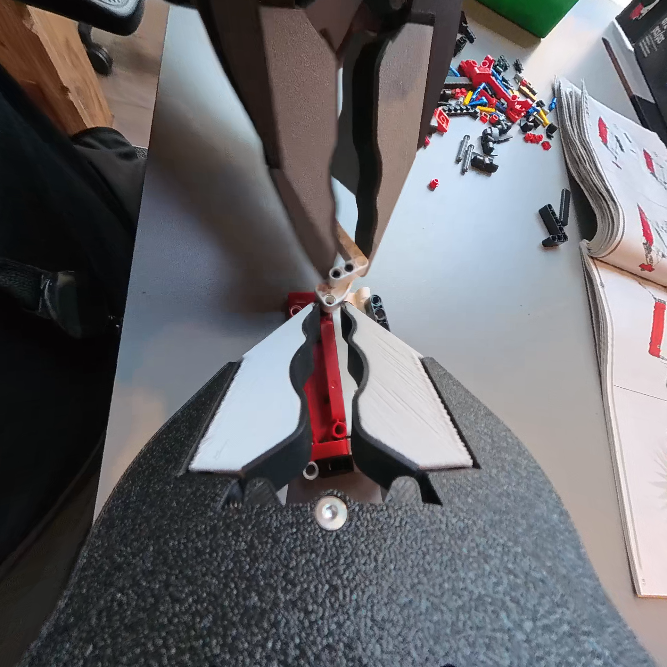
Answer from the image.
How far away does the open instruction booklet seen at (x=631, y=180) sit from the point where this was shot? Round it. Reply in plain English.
Along the camera's viewing axis, the open instruction booklet seen at (x=631, y=180) is 12 inches out.
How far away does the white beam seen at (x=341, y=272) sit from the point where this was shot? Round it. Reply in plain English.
Along the camera's viewing axis, the white beam seen at (x=341, y=272) is 6 inches out.
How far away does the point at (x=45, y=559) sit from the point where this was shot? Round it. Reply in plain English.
Along the camera's viewing axis, the point at (x=45, y=559) is 6 inches out.
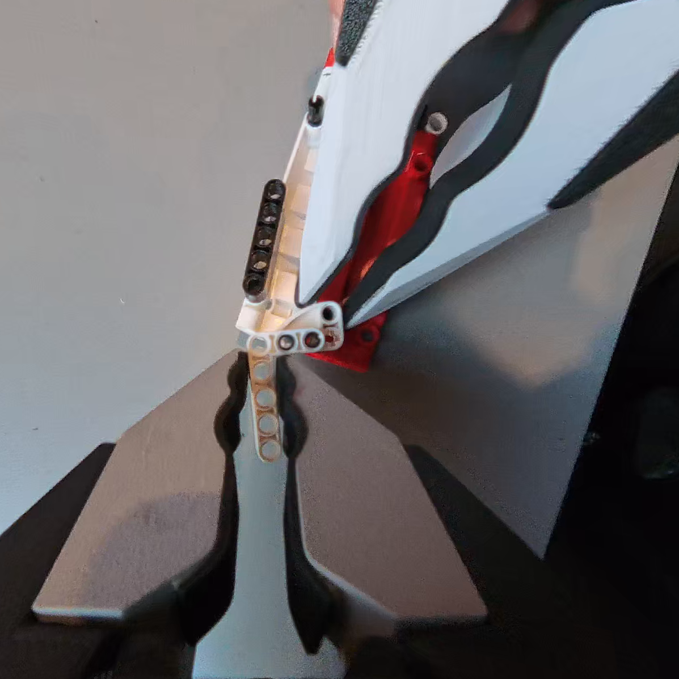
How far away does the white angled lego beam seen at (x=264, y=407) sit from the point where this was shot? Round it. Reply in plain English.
Along the camera's viewing axis, the white angled lego beam seen at (x=264, y=407) is 6 inches out.
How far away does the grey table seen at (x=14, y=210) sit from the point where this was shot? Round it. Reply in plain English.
Along the camera's viewing axis, the grey table seen at (x=14, y=210) is 7 inches out.
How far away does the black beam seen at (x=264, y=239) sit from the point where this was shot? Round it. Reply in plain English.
Along the camera's viewing axis, the black beam seen at (x=264, y=239) is 6 inches out.
